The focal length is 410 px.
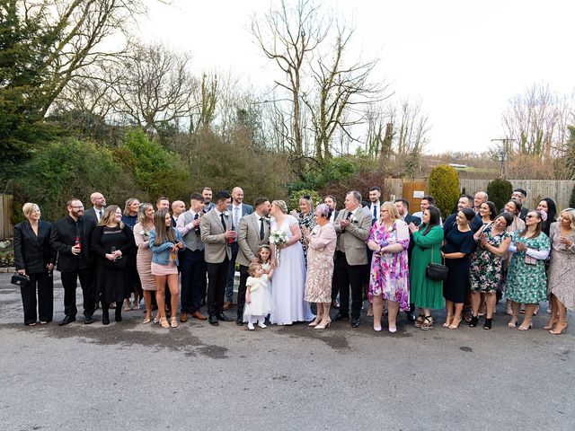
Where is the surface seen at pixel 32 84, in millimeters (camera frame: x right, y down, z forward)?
(-8636, -4432, 13906)

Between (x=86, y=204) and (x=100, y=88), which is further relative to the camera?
(x=100, y=88)

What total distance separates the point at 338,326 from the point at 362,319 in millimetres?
600

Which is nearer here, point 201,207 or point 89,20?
point 201,207

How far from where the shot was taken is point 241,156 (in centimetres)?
1444

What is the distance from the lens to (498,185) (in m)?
16.0

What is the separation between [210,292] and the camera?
6.55 m

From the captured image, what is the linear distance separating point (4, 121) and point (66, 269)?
9.35 metres

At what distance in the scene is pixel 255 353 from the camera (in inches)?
209

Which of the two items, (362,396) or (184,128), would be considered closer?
(362,396)

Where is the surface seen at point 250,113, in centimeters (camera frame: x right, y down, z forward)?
(-212, -581, 2336)

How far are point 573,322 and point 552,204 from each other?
211 cm

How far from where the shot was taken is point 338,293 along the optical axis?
792 cm

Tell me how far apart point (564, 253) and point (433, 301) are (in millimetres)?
2124

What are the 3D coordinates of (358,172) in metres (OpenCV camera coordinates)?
(2.97, -1.79, 17.25)

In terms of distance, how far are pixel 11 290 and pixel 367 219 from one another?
7802mm

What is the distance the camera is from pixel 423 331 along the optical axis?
620 cm

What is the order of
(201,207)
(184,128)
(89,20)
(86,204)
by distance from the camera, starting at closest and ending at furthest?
1. (201,207)
2. (86,204)
3. (89,20)
4. (184,128)

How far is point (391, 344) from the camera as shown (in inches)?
223

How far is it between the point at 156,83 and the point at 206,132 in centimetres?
1364

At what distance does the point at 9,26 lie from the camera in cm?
1310

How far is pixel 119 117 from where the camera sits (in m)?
25.5

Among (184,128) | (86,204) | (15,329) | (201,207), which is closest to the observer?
(15,329)
